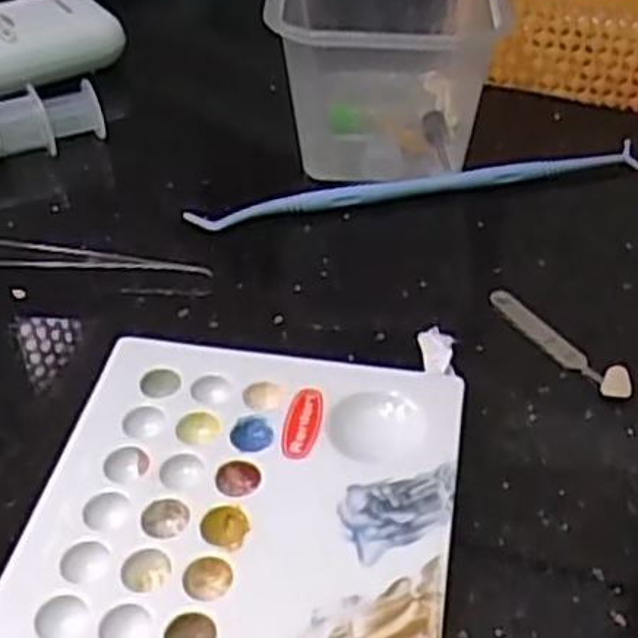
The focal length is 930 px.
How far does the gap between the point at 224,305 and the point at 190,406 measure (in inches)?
2.08

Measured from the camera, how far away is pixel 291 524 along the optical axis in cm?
20.9

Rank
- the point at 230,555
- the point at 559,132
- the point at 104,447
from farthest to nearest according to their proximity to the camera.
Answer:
the point at 559,132 → the point at 104,447 → the point at 230,555

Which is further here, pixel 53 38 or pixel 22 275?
pixel 53 38

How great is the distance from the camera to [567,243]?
0.305m

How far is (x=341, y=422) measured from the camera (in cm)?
23.2

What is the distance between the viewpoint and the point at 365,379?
9.55 inches

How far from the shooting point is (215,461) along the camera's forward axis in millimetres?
222

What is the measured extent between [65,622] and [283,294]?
124 mm

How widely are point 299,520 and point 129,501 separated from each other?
0.130ft

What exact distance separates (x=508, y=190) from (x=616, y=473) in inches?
4.99

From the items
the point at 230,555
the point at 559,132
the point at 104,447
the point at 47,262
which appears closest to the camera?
the point at 230,555

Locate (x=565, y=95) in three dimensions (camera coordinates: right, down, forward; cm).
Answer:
(10.4, -9.4, 38.8)

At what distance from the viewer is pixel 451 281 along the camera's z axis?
0.290 metres

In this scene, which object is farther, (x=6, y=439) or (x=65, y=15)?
(x=65, y=15)

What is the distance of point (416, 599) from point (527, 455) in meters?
0.060

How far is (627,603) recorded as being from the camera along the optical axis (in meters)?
0.203

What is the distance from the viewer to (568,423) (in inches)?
9.62

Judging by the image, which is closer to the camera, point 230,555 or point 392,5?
point 230,555

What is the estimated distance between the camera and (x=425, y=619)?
0.189m

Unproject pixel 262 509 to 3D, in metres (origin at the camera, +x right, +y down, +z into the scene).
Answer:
(-0.013, 0.044, 0.212)

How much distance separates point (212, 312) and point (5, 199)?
111mm

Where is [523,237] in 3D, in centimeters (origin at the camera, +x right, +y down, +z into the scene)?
(6.8, -2.7, 30.6)
